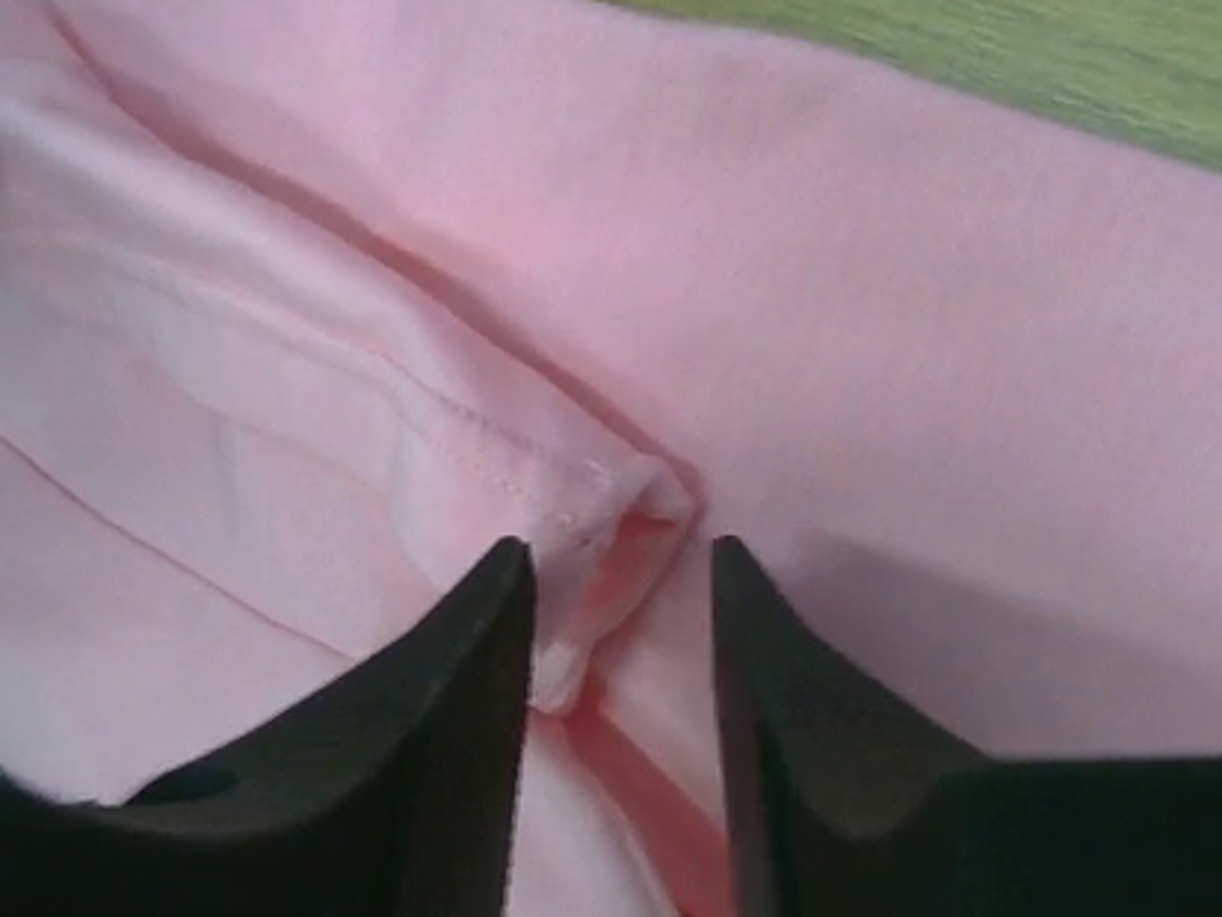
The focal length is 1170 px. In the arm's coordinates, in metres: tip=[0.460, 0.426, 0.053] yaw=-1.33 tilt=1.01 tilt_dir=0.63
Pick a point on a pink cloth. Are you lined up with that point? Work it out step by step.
Pink cloth: pixel (368, 255)
Spot straight below the gripper: (701, 550)
Offset right in the image ≈ -0.058 m
Offset up in the image ≈ 0.046 m
Image right, in the arm's axes = (cos(yaw), sin(yaw)) = (cos(-1.33), sin(-1.33)) = (0.238, -0.971)
Image up, in the arm's axes = (-sin(yaw), cos(yaw)) = (0.971, 0.238)
Move = offset right × image right + offset up × image up = -0.058 × (0.238, -0.971) + 0.046 × (0.971, 0.238) = (0.031, 0.067) m
Target = tip + move = (0.460, 0.426) + (0.031, 0.067) = (0.491, 0.493) m
Distance to move = √(0.031² + 0.067²) = 0.074 m
Lined up (within 0.02 m)? 0.074 ≥ 0.02, so no
